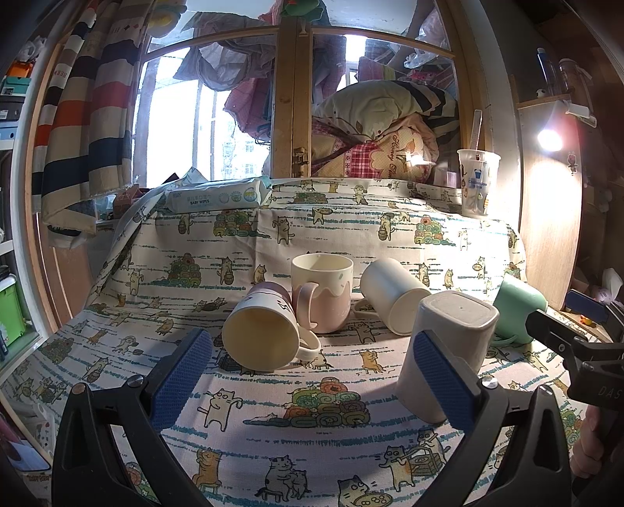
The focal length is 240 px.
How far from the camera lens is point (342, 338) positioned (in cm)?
30.1

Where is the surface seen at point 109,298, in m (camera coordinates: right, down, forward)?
(-0.420, 0.079, 0.363)

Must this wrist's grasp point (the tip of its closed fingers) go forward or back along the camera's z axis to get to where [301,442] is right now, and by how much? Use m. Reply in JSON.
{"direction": "forward", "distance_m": 0.021}

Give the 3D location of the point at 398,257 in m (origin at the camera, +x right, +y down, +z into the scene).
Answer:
(0.172, -0.006, 0.453)

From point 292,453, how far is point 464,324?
0.16 metres

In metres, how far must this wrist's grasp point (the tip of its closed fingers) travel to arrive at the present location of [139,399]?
0.10

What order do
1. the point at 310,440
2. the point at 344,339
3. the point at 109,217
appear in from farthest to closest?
the point at 109,217
the point at 344,339
the point at 310,440

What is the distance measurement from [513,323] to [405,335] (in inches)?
6.49

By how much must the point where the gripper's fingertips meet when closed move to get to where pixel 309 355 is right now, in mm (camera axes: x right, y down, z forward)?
(-2, 66, 111)

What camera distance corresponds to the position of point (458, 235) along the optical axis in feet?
1.49

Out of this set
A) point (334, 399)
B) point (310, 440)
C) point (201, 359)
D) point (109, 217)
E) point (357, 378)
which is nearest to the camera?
point (201, 359)

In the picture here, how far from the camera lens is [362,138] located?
580mm

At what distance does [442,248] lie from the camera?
456mm

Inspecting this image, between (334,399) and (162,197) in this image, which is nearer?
(334,399)

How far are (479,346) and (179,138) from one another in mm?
2055

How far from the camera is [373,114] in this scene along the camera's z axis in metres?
0.55

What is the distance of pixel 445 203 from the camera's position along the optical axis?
0.56 m

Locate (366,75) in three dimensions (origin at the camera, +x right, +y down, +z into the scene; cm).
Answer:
(25.0, -83.9, 82.7)

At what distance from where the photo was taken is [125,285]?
37.8 cm

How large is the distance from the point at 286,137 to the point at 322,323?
458 mm

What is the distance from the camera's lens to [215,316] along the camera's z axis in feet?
1.14

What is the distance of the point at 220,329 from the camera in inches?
12.24

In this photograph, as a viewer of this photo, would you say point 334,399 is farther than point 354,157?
No

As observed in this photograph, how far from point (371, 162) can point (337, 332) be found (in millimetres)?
466

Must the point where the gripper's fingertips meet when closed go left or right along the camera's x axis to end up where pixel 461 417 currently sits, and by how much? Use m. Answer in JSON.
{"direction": "right", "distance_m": 0.050}

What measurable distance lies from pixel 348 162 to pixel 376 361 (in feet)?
1.64
